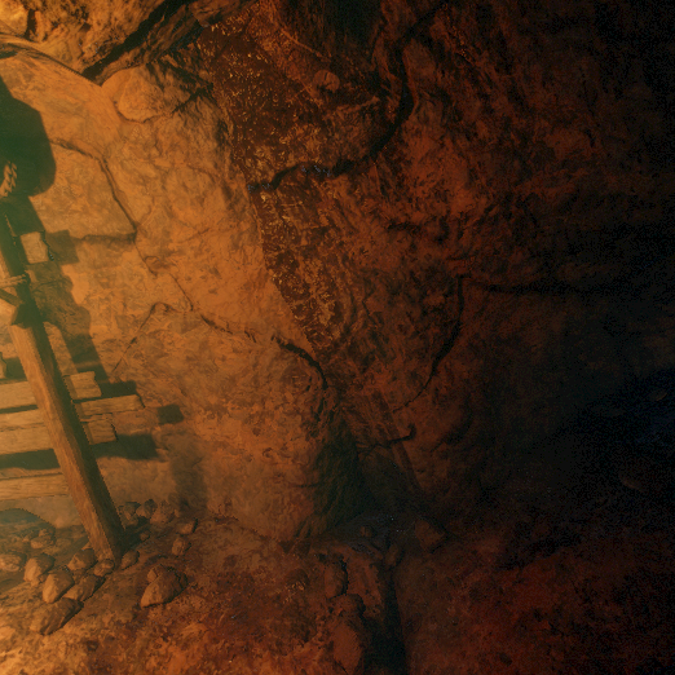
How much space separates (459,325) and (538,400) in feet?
3.64

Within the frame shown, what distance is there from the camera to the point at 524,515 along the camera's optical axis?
3.49m

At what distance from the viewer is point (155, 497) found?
16.3 feet

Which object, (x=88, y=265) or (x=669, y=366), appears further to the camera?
(x=669, y=366)

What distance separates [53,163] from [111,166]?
537 mm

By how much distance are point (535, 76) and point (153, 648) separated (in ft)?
17.7

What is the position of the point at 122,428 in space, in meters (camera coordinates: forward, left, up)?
(4.75, 2.49, -1.06)

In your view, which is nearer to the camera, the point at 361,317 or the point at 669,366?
the point at 361,317

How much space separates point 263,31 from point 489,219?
2.18 metres

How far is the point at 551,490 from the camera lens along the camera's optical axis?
11.7 feet

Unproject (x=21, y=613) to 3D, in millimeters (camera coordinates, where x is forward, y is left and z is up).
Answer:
(3710, 2880, -2517)

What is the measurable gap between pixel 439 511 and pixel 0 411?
481cm

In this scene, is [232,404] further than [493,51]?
Yes

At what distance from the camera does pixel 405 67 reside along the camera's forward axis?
3.14 m

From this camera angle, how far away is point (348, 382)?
12.9ft

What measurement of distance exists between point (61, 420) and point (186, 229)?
207 cm

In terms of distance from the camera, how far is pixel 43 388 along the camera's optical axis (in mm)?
3615

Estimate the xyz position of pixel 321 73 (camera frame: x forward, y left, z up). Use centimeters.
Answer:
(301, 12, 191)

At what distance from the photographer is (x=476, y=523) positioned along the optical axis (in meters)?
3.55

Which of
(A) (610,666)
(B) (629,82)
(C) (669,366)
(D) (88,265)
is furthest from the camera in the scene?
(C) (669,366)

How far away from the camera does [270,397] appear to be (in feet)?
13.4

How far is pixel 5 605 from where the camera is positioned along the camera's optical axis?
390cm

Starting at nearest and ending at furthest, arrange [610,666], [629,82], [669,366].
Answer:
[610,666], [629,82], [669,366]
